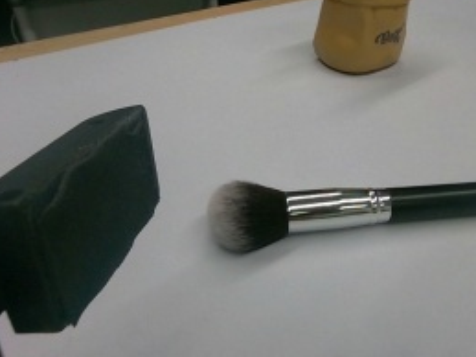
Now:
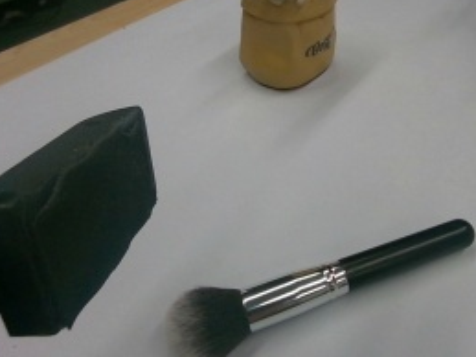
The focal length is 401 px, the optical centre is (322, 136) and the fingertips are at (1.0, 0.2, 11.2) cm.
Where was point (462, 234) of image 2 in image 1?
out of view
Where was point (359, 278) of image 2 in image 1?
[402, 208]
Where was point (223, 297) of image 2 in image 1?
[266, 192]
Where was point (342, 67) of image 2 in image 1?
[408, 66]
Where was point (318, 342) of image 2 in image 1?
[353, 257]
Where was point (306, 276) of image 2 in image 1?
[350, 193]
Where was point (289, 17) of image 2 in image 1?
[366, 0]
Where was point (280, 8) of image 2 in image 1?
out of view
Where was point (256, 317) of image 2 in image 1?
[295, 217]
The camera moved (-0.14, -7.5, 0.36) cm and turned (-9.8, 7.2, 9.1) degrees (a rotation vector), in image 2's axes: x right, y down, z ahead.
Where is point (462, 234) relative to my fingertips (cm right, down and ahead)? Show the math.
Same point in image 1: out of view, so can't triangulate
Depth ≈ 21.7 cm
Right of the camera = (x - centre x) · depth / focal length = (462 - 322) · 21.7 / 401 = 7.6 cm
Down from the camera = (y - centre y) · depth / focal length = (234 - 136) · 21.7 / 401 = 5.3 cm
From the fingertips = (right, down, depth) - fingertips = (7.6, 5.3, 21.7) - (1.0, 0.2, 11.2) = (6.6, 5.1, 10.5) cm
Between the fingers? no
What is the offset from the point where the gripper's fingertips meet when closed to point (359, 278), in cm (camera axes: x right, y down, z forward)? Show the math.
Same point in image 1: (402, 208)
Lens distortion: small
With the camera's turn undone = (402, 208) rotated by (9.8, -7.2, -9.1) degrees = (355, 129)
Parallax in y = 129 - 278 = -149 px
Pixels from centre = 129 - 136 = -7 px
Depth = (focal length · move down - pixels from centre · move ahead) / parallax = (401 · (-7.5) - (-7) · 0.36) / (-149) = (-3007.5 - (-2.52)) / (-149) = -3004.98 / (-149) = 20.2 cm
Right of the camera = (x - centre x) · depth / focal length = (359 - 322) · 20.2 / 401 = 1.9 cm
Down from the camera = (y - centre y) · depth / focal length = (278 - 136) · 20.2 / 401 = 7.2 cm
From the fingertips = (right, down, depth) - fingertips = (1.9, 7.2, 20.2) - (1.0, 0.2, 11.2) = (0.9, 7.0, 9.0) cm
Between the fingers? no
